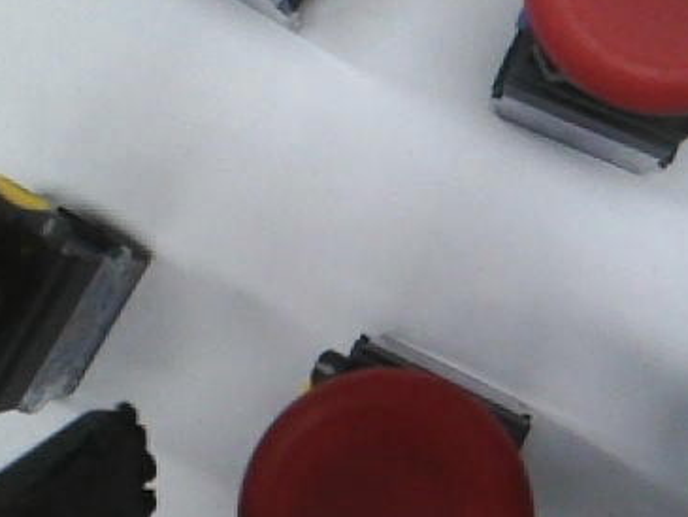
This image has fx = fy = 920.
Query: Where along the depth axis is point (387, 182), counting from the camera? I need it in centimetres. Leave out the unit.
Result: 19.5
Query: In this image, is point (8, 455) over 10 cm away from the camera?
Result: yes
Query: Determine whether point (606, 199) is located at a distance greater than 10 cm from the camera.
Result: yes
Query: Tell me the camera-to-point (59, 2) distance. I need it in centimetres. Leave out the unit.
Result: 20.6
